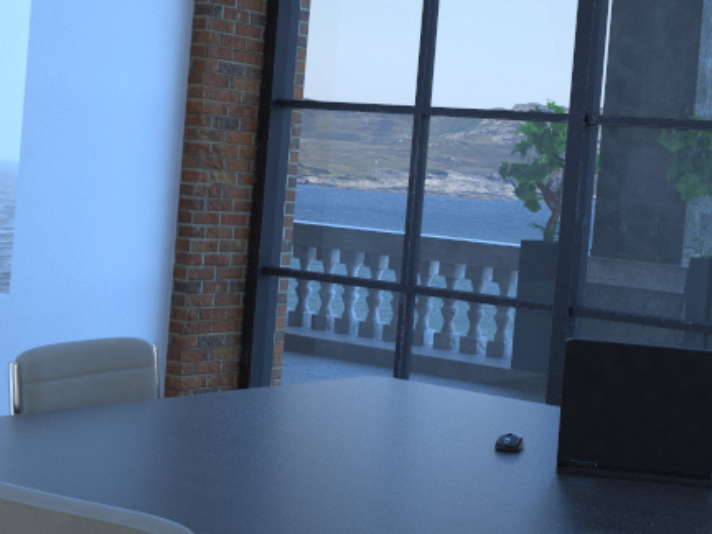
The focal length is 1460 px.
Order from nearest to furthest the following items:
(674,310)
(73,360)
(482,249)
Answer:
(73,360)
(674,310)
(482,249)

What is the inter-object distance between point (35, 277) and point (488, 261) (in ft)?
6.47

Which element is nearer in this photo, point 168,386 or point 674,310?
point 674,310

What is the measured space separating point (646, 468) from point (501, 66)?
12.7 feet

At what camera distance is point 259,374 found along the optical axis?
24.3 feet

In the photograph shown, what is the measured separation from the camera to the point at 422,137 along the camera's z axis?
6.79 metres

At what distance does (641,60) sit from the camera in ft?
20.0

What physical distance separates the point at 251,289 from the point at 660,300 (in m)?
2.21

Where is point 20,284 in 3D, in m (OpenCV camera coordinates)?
(-1.42, 0.07, 6.43)

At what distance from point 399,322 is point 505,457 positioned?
377cm

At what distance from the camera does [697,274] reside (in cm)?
594

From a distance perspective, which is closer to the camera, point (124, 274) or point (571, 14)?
point (571, 14)

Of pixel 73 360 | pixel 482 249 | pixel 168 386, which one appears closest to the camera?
pixel 73 360

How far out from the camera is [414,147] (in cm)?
678

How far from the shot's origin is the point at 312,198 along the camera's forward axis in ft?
23.7

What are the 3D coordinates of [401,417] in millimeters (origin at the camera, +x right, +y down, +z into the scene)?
(109, 358, 3498)

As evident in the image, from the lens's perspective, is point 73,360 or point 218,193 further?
point 218,193

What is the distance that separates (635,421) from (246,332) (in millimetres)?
4614

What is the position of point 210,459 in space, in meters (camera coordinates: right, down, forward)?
(-0.28, 0.37, 2.88)

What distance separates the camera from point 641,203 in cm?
610

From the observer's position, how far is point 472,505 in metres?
2.61

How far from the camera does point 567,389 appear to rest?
9.51 feet

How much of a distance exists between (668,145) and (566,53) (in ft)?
2.14
